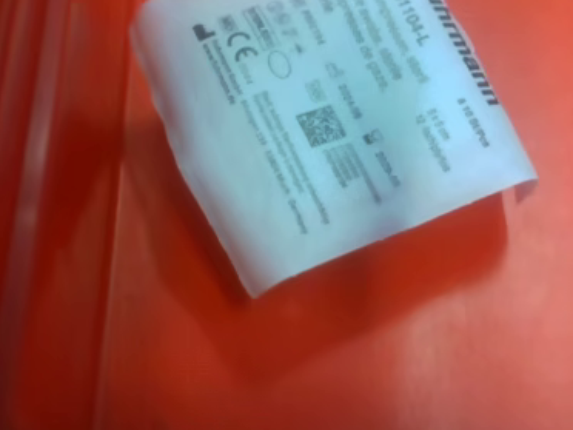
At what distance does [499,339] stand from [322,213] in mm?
51

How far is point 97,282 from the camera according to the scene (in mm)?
204

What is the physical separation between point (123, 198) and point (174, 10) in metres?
0.04

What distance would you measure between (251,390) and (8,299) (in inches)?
2.78

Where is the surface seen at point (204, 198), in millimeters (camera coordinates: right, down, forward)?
(-17, -3, 191)

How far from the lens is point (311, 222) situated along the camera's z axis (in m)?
0.19

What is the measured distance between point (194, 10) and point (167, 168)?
3.8 centimetres

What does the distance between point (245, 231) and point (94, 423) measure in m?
0.05

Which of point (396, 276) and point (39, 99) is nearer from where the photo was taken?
point (39, 99)

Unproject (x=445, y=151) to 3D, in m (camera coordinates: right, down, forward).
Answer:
(0.033, -0.013, 0.194)

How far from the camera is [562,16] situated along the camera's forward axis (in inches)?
9.65

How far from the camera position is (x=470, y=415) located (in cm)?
19.8

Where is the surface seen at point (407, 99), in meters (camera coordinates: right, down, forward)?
(0.025, -0.024, 0.198)

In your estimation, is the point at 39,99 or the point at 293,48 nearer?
the point at 39,99

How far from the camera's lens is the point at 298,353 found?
0.20 meters

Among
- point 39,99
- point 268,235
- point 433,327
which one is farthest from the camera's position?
point 433,327

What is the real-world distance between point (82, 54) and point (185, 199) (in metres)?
0.04

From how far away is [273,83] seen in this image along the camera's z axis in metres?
0.20

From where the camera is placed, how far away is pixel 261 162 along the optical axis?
19.0cm

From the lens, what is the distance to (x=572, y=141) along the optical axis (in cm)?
22.8

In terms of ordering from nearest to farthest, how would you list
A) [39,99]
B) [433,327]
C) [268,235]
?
1. [39,99]
2. [268,235]
3. [433,327]

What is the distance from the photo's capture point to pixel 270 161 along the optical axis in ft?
0.62
